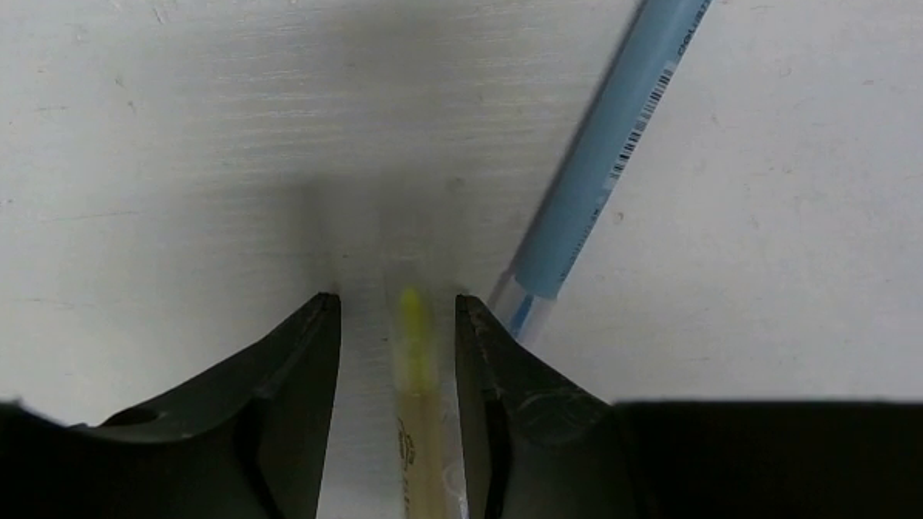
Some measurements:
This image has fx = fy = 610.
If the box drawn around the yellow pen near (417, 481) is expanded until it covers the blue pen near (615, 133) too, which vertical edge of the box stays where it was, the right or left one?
left

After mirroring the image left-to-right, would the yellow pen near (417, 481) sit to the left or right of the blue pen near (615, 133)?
right

